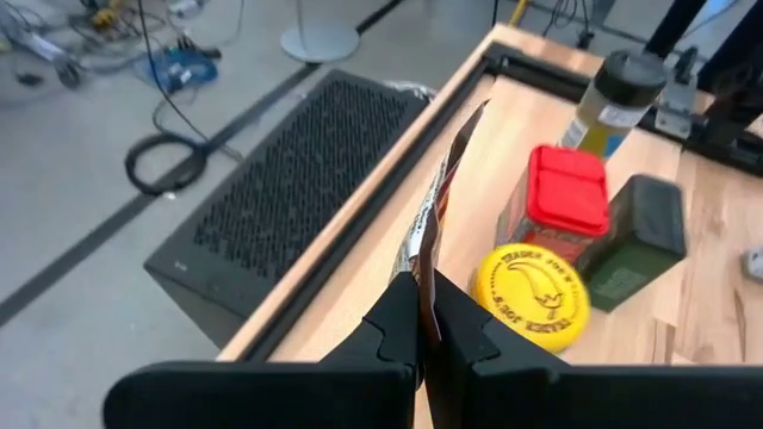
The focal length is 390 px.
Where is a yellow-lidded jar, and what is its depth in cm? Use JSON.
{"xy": [528, 290], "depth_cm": 16.0}
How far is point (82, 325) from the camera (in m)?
1.12
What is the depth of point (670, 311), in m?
0.44
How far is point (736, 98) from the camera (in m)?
0.53
